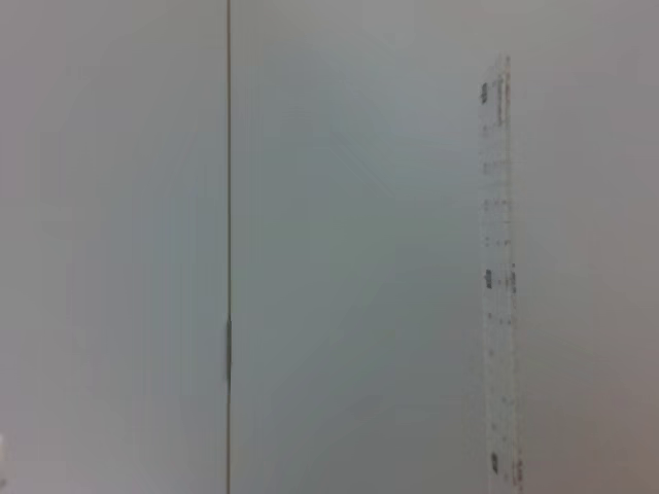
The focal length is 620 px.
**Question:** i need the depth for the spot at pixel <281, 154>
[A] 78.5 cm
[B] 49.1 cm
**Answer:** [B]

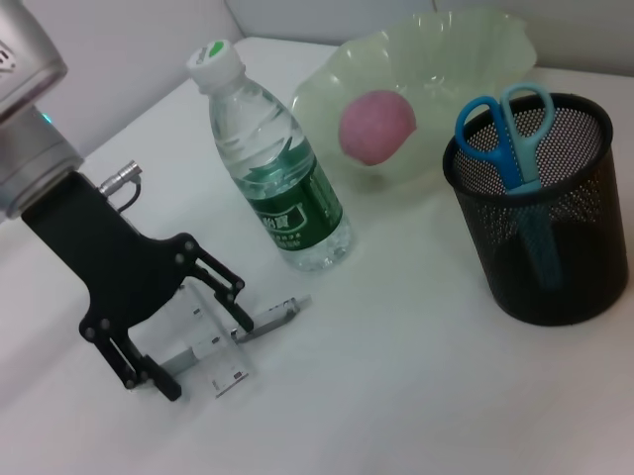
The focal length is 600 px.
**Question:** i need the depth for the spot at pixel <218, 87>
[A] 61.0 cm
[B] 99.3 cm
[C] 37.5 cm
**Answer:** [C]

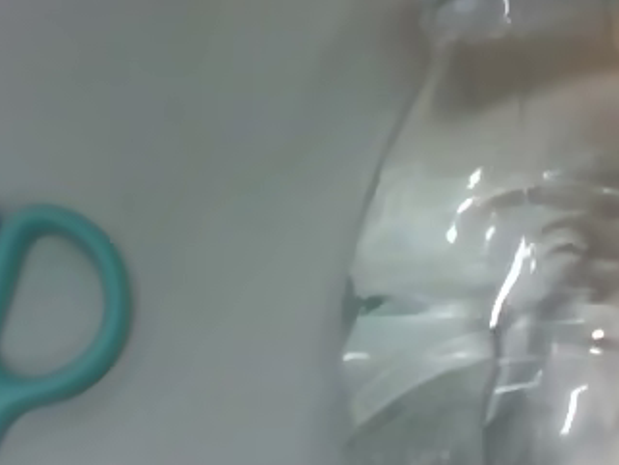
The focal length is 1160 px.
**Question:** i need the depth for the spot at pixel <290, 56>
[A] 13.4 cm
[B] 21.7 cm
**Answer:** [B]

